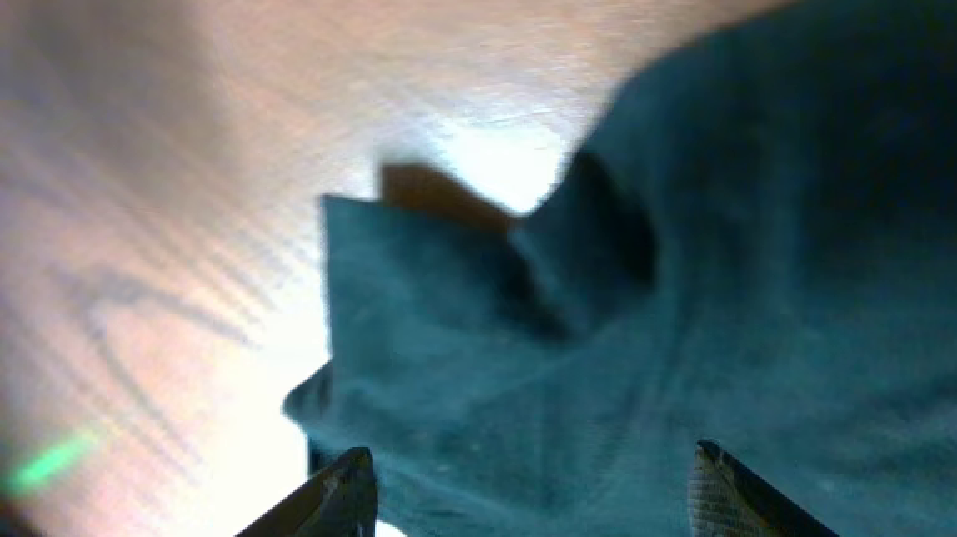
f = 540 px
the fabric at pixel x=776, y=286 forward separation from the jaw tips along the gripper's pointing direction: 5.7 cm
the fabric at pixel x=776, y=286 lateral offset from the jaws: Right 6.4 cm
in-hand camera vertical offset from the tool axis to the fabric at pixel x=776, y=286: Up 1.4 cm
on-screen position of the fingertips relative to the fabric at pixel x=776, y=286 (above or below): Below
